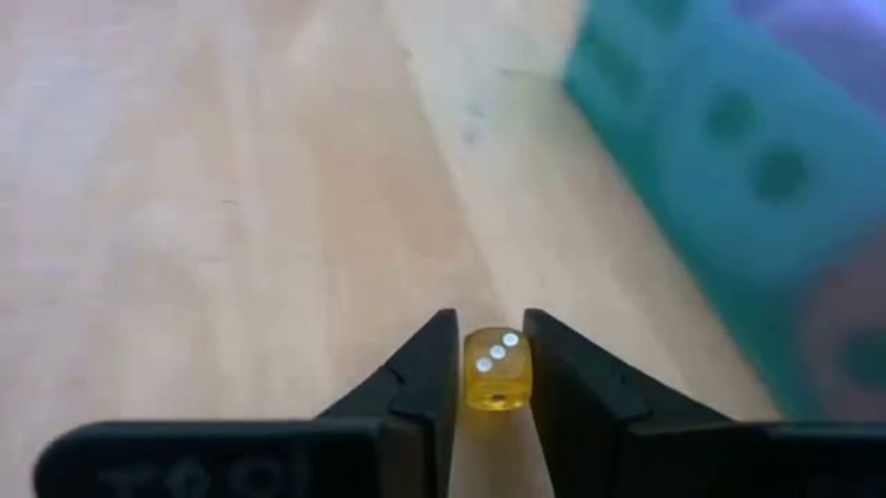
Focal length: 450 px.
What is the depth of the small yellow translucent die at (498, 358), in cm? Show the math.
Real span ≈ 1.7 cm
Edge pixels: (498, 328), (498, 411)
Apparent span = 411 - 328 = 83 px
Depth = focal length · real span / apparent span = 450 · 1.7 / 83 = 9.2 cm
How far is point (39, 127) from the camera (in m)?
0.120
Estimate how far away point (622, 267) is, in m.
0.147
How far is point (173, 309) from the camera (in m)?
0.099
